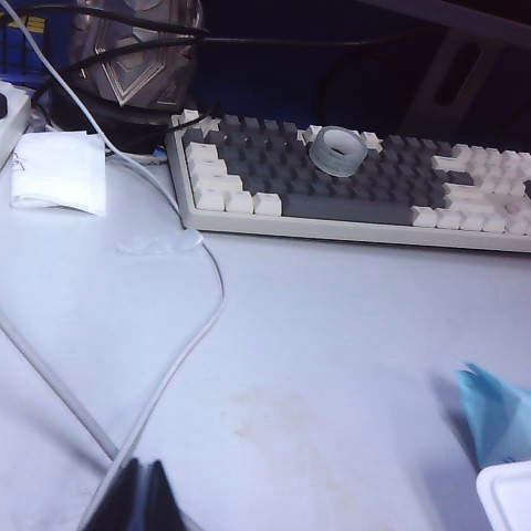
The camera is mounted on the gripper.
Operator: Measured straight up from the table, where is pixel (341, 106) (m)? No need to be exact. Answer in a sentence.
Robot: Its height is 0.04 metres.
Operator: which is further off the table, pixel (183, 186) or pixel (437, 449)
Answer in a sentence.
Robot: Pixel (183, 186) is higher.
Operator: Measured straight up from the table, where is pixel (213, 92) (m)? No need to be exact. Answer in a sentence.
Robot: It's 0.03 metres up.
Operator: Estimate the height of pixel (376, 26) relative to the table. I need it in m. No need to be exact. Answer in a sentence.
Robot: Its height is 0.13 metres.
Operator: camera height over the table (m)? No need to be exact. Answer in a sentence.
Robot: The camera is at 0.21 metres.
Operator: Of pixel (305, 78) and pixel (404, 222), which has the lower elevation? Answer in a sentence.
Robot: It's pixel (404, 222).
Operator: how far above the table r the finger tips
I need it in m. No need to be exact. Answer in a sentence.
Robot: The drop is 0.12 metres.
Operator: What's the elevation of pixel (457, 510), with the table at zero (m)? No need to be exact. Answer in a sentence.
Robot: Its height is 0.00 metres.
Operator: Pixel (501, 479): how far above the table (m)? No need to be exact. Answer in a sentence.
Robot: It's 0.05 metres up.
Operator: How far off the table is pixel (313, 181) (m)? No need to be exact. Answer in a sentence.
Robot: It's 0.04 metres up.
